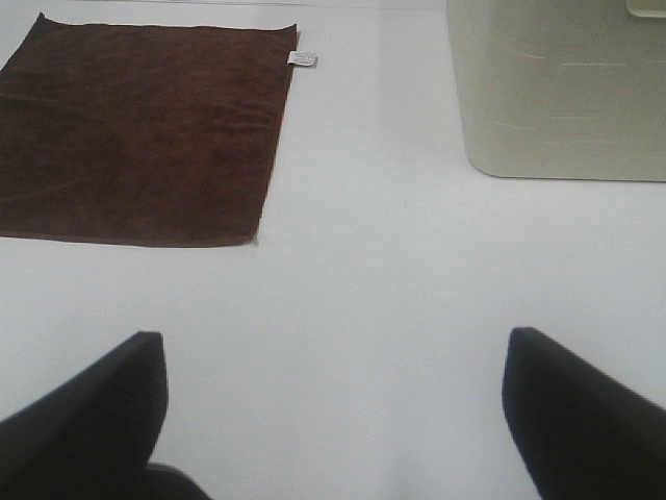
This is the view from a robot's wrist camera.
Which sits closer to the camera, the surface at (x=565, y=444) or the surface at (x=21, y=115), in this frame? The surface at (x=565, y=444).
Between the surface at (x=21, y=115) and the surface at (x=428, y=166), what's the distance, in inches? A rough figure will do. ~16 in
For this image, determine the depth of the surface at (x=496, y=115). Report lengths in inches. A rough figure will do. Around 17 in.
